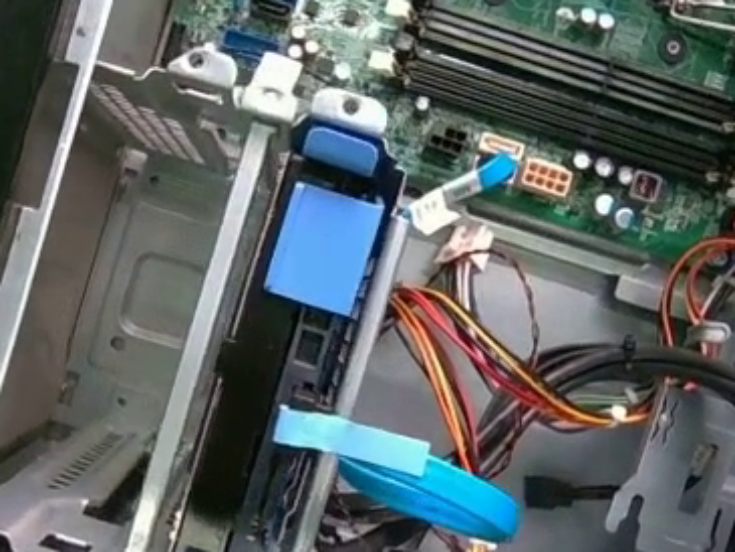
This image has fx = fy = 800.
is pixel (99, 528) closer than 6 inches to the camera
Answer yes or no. no
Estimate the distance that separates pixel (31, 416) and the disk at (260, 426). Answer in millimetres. 130
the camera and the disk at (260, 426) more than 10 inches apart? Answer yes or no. no
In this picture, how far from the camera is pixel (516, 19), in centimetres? 33
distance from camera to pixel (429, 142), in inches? 12
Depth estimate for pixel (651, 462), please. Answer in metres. 0.29
